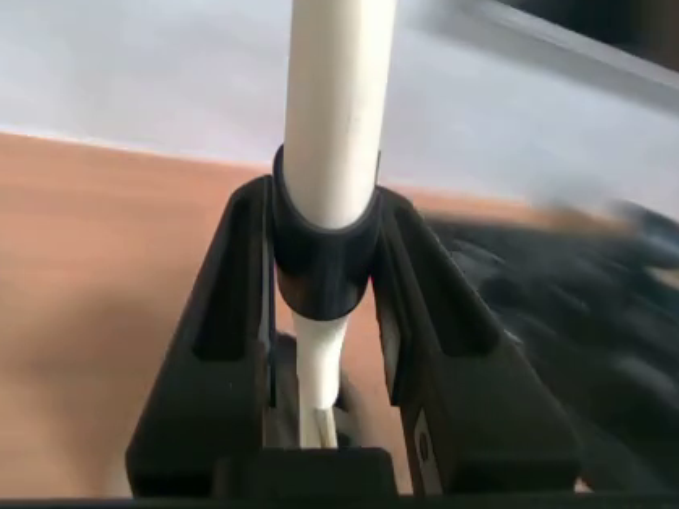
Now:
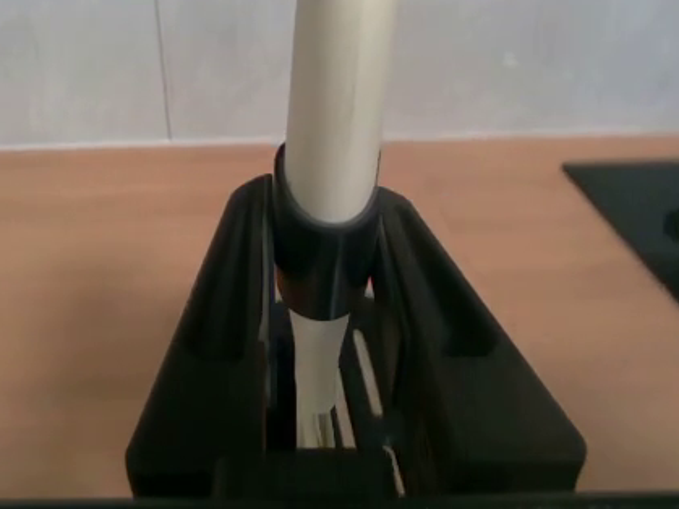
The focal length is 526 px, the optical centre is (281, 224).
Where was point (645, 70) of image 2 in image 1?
[468, 151]
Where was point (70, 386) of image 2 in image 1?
[26, 372]
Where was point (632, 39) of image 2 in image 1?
[465, 129]
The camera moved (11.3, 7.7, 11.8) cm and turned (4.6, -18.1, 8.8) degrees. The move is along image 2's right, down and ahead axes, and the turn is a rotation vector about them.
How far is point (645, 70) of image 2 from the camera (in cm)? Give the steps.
Match in image 1: (468, 151)
Lens distortion: too large to triangulate
Depth by eye ≈ 74.0 cm
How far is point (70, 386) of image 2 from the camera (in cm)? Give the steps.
Match in image 1: (26, 372)
Lens distortion: small
Without the rotation = (26, 372) rotated by (-4.6, 18.1, -8.8) degrees = (231, 427)
Shift in x = 231 - 70 = 161 px
Pixels from centre = 231 - 281 = -50 px
Depth = (focal length * move right - pixels from centre * move ahead) / shift = (526 * 11.3 - (-50) * 11.8) / 161 = (5943.8 - (-590)) / 161 = 6533.8 / 161 = 40.6 cm
